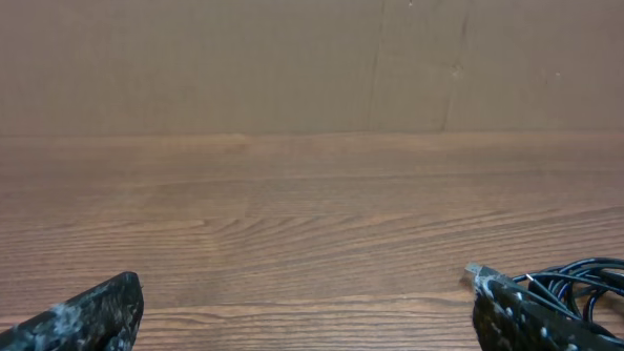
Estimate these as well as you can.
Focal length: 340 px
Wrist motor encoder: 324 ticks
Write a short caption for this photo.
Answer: Gripper near a coiled black cable
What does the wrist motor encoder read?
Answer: 324 ticks
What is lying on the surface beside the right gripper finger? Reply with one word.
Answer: Cable
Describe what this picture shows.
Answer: A black cable with a metal-tipped plug lies on a brown wood-grain surface in front of a plain tan panel, with two dark, scuffed gripper fingers at the bottom corners.
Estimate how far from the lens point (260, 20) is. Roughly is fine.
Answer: The camera is 533 mm from point (260, 20).
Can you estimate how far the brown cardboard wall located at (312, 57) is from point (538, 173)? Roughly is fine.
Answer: 396 mm
